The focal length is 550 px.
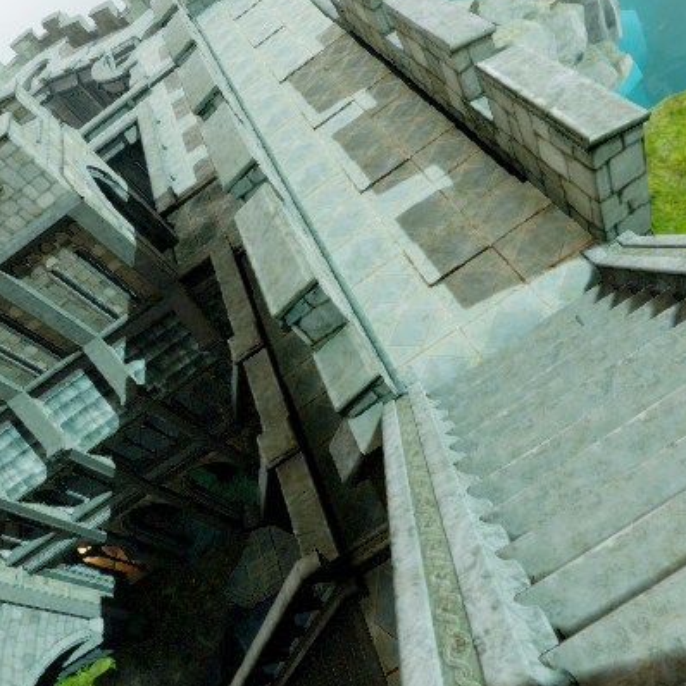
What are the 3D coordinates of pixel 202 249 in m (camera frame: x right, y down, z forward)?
(-4.43, -2.94, 18.79)

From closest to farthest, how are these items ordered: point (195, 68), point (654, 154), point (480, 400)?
point (480, 400), point (654, 154), point (195, 68)

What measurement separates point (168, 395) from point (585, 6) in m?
39.3

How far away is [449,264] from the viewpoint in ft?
22.9

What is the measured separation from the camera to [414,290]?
23.1 feet

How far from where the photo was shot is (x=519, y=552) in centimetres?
268

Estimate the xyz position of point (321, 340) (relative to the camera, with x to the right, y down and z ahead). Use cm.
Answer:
(-22, -1, 647)

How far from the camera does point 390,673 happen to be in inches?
360

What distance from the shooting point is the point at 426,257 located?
7246mm

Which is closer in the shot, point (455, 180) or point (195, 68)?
point (455, 180)

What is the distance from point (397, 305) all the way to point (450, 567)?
4631 millimetres

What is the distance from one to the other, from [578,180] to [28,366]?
18.6 meters

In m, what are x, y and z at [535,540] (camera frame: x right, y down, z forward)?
(0.99, 1.02, 2.67)

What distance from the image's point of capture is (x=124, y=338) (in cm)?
1933

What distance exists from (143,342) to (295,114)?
1068 cm

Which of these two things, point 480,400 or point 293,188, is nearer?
point 480,400

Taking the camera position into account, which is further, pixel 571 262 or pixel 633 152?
pixel 571 262

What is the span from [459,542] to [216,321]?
55.7ft

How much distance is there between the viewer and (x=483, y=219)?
23.4 feet

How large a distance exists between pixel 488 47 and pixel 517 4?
119 ft

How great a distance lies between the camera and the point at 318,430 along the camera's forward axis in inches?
507

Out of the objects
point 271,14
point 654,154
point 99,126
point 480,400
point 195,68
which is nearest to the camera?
point 480,400

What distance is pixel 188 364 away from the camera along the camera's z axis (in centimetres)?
1927
